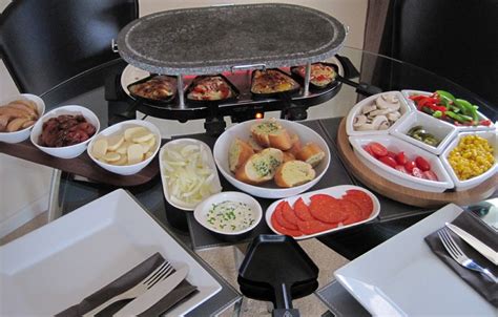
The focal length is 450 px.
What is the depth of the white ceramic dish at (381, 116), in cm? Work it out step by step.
Edges: (346, 115), (410, 110)
Real size ~ 16.4 cm
Size in pixels = sqrt((410 - 346)**2 + (115 - 110)**2) = 64 px
Depth = focal length * real size / size in pixels = 450 * 16.4 / 64 = 115.3 cm
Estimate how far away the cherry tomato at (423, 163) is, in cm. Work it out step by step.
Edges: (415, 157), (429, 170)
Real size ~ 4.3 cm
Size in pixels = sqrt((429 - 415)**2 + (170 - 157)**2) = 19 px
Depth = focal length * real size / size in pixels = 450 * 4.3 / 19 = 101.8 cm
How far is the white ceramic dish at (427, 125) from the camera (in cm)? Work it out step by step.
Edges: (390, 132), (456, 130)
Real size ~ 16.5 cm
Size in pixels = sqrt((456 - 390)**2 + (132 - 130)**2) = 66 px
Depth = focal length * real size / size in pixels = 450 * 16.5 / 66 = 112.5 cm
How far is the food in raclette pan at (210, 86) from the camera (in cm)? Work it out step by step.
Edges: (186, 93), (235, 91)
Real size ~ 13.3 cm
Size in pixels = sqrt((235 - 186)**2 + (93 - 91)**2) = 49 px
Depth = focal length * real size / size in pixels = 450 * 13.3 / 49 = 122.1 cm
